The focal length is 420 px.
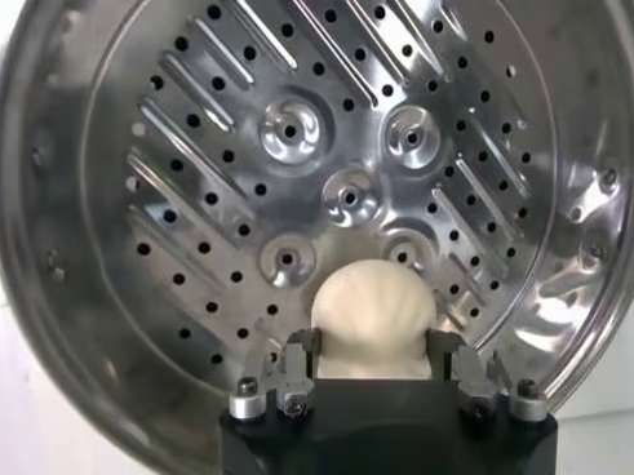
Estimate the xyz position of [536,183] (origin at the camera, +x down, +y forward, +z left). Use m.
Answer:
(-0.036, 0.268, -0.146)

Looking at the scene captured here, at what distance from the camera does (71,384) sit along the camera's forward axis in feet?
0.573

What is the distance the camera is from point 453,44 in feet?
0.783

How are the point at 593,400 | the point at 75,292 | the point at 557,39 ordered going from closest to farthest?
the point at 75,292 < the point at 557,39 < the point at 593,400

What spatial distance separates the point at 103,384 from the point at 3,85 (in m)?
0.124

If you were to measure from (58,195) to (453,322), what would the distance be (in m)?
0.235

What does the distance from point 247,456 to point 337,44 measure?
200mm

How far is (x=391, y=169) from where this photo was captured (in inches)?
9.84

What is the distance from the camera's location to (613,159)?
0.723 ft

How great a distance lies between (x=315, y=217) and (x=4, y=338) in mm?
309

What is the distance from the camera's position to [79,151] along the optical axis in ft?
0.685

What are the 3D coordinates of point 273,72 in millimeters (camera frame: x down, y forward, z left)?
(-87, 227, 23)

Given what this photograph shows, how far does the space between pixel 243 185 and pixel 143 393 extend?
118 millimetres

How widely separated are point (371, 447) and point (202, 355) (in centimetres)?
15.7

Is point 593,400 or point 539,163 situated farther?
point 593,400

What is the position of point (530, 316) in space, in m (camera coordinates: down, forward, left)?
(0.051, 0.262, -0.138)

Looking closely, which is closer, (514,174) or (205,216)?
(205,216)

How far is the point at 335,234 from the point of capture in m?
0.252

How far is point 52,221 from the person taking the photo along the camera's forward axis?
194 mm

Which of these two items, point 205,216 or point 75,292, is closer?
point 75,292

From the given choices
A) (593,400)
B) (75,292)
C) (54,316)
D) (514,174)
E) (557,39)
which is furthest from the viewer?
(593,400)

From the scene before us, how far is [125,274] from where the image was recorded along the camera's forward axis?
9.32 inches

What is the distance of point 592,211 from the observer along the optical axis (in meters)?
0.241
